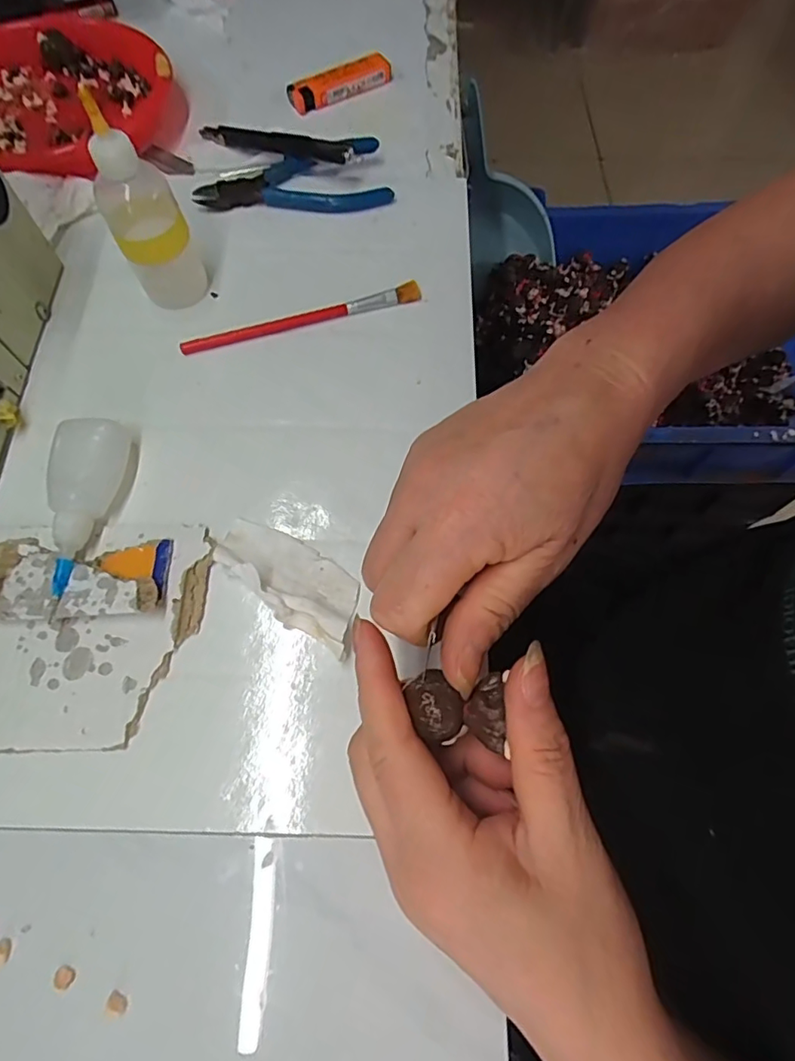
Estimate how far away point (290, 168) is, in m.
0.355
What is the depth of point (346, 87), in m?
0.402
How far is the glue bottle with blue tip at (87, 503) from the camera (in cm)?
26.8
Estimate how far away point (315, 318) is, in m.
0.316
